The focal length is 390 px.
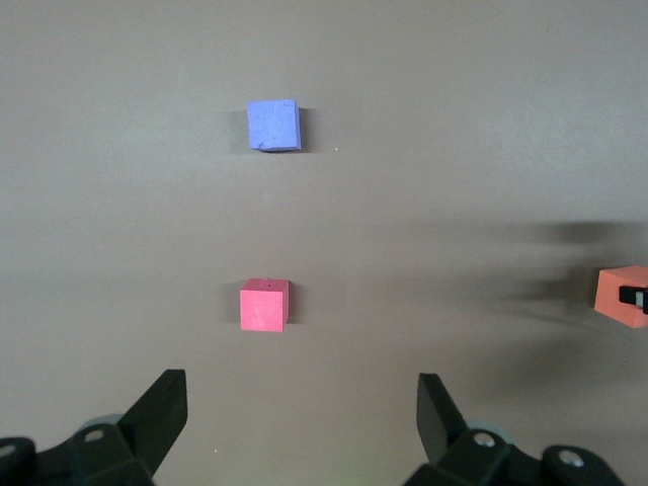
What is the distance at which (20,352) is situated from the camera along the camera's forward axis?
0.637 meters

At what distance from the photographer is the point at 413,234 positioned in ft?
1.902

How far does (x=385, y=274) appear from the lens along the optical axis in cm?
59.2

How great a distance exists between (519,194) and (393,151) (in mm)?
194

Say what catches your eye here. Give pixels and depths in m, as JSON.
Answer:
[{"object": "purple-blue cube", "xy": [274, 124], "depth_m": 0.501}, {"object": "orange block", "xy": [608, 292], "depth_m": 0.523}, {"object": "pinkish-red cube", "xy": [264, 305], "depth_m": 0.546}]

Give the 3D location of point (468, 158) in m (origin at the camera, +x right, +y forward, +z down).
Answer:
(0.201, 0.557, -0.127)

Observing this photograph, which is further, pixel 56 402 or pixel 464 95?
pixel 56 402

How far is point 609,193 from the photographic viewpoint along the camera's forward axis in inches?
22.00

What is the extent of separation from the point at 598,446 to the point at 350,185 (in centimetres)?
58.2

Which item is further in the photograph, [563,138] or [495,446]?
[563,138]

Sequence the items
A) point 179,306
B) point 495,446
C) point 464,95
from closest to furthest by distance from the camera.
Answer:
1. point 495,446
2. point 464,95
3. point 179,306

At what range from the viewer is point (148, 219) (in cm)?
58.9

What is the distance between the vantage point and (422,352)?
0.613 m

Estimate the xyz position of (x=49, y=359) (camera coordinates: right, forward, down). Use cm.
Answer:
(-45.6, 63.8, 18.5)

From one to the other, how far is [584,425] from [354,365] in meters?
0.384

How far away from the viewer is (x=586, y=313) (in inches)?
23.31

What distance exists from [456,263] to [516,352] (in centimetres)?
17.5

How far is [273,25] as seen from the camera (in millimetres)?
533
